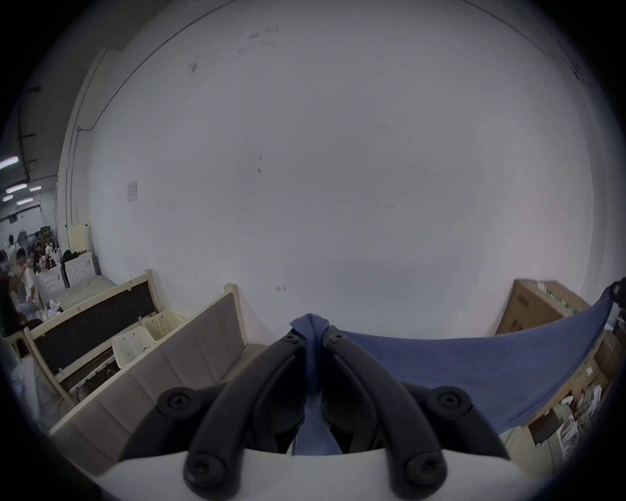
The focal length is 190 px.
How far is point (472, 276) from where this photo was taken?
2.151 ft

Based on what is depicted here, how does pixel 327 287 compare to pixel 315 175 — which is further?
pixel 327 287

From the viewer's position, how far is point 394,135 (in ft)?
1.96

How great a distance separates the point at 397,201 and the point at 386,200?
4.4cm

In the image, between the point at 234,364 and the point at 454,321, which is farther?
the point at 234,364

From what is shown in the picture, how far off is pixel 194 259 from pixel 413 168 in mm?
1208

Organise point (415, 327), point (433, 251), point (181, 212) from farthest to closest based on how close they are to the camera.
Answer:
point (181, 212)
point (415, 327)
point (433, 251)

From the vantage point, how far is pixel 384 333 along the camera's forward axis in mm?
820

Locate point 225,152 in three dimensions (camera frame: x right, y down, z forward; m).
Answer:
(-0.428, -0.485, 0.759)

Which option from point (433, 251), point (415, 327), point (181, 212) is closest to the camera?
point (433, 251)

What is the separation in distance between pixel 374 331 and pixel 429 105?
1.07 metres

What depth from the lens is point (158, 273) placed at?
1091mm

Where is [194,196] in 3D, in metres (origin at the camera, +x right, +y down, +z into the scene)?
(-0.653, -0.303, 0.857)

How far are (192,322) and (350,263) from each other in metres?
0.70

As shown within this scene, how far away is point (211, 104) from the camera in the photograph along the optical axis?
702 mm

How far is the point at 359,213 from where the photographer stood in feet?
2.33

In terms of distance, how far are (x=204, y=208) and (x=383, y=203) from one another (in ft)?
2.86

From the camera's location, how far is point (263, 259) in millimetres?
856

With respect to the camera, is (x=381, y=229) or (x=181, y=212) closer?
(x=381, y=229)

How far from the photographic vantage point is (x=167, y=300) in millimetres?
1143

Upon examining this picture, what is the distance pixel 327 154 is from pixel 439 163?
0.46 metres

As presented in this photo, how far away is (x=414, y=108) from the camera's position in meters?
0.54

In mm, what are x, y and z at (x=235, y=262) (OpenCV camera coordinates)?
(-394, 54, 895)
